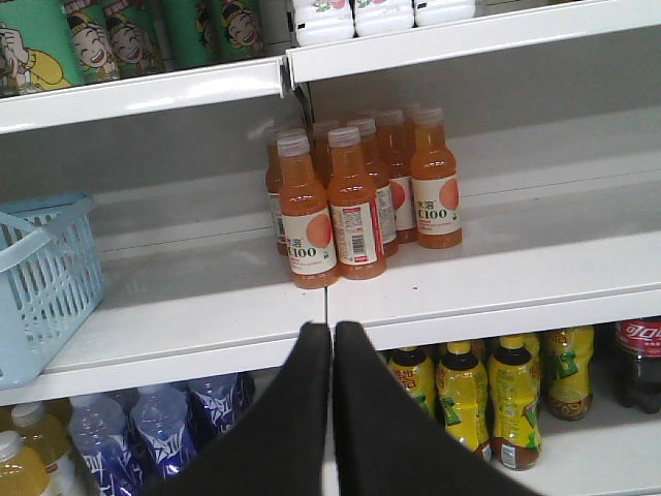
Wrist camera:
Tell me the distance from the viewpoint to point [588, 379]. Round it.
Roughly 77 centimetres.
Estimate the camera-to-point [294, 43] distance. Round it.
Depth: 69 centimetres.
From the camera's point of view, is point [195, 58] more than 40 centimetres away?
yes
